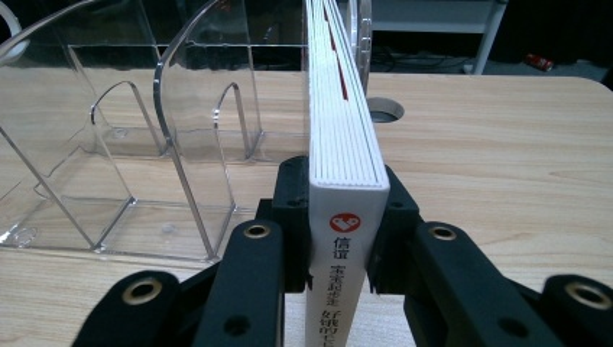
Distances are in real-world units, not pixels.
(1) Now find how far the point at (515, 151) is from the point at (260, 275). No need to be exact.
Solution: 11 in
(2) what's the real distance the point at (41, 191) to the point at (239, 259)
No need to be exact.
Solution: 11 in
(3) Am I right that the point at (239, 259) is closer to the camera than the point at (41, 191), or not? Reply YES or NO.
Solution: YES
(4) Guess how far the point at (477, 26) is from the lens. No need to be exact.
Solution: 60 in
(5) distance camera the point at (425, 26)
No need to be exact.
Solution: 61 in
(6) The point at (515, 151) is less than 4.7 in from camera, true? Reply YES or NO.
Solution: NO
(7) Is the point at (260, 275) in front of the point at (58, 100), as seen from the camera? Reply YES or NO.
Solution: YES
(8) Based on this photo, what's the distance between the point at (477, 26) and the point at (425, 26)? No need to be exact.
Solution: 10 in
